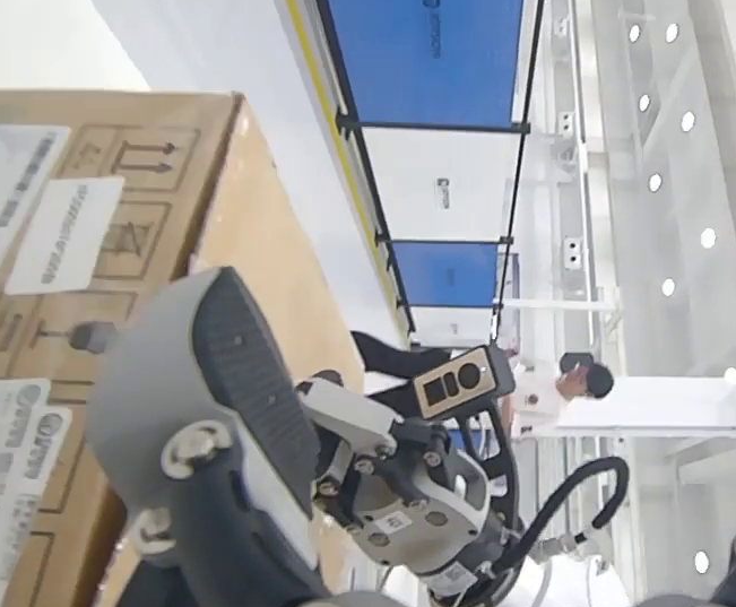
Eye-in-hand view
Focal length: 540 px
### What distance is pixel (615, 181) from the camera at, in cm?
~638.8 cm.

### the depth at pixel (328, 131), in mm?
~3207 mm.

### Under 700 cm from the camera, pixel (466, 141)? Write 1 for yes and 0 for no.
1

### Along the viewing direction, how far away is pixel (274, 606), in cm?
~7.1 cm.

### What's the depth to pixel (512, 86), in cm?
~279.3 cm.

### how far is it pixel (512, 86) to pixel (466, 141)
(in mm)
~536 mm.

